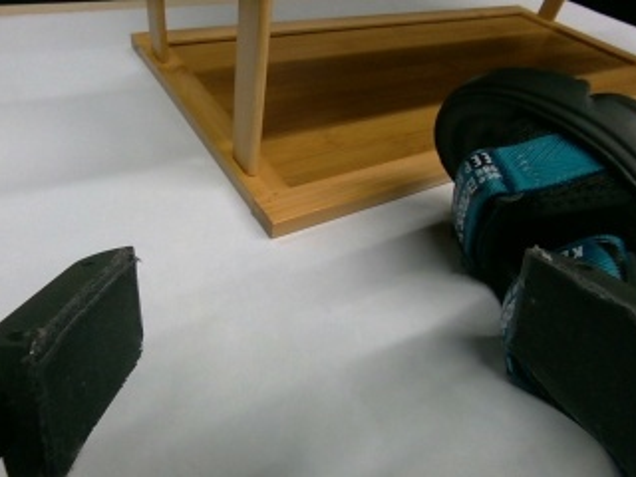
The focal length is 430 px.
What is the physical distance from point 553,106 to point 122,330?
158 mm

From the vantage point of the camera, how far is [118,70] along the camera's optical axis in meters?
0.286

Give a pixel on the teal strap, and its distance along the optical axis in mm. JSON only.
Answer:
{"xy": [511, 169], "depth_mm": 157}

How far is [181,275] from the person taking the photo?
17.6 cm

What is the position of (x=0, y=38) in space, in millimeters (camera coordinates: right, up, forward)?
(-232, 147, 296)

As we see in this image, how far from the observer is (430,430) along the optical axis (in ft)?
0.490

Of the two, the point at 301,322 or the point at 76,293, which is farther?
the point at 301,322

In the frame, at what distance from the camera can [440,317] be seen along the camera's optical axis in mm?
185

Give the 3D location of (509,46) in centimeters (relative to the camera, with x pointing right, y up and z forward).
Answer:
(18.7, 18.8, 43.3)

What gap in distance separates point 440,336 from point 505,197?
0.199ft

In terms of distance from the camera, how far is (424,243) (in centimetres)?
21.6

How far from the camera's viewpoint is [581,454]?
15.3 cm

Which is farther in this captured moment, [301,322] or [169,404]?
[301,322]

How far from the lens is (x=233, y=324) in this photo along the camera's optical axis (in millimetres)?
164

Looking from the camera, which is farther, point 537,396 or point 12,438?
point 537,396

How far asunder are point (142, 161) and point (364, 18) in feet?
0.989

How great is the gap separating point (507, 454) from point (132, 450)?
122 millimetres

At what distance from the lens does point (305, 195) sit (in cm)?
21.2
